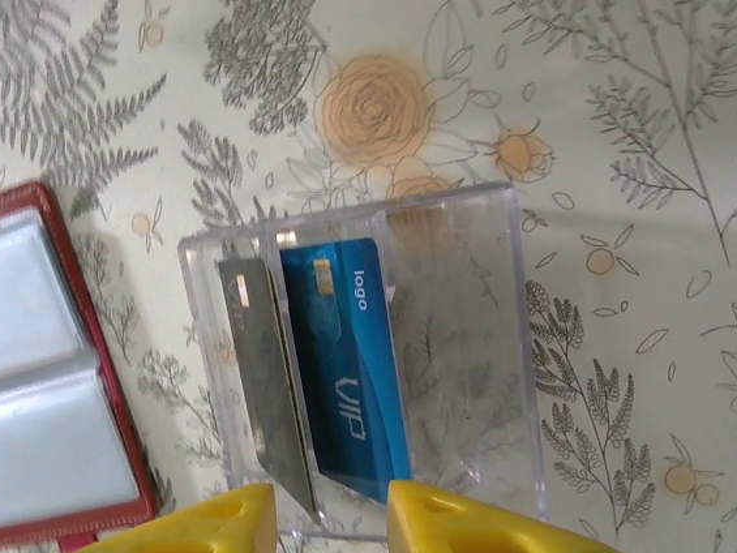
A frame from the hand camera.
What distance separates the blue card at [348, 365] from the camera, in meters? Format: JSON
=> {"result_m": 0.152}
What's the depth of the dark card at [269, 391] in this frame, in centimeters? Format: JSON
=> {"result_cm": 16.8}
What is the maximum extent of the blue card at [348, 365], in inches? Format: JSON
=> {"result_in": 3.3}
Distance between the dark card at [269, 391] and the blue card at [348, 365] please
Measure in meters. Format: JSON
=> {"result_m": 0.031}
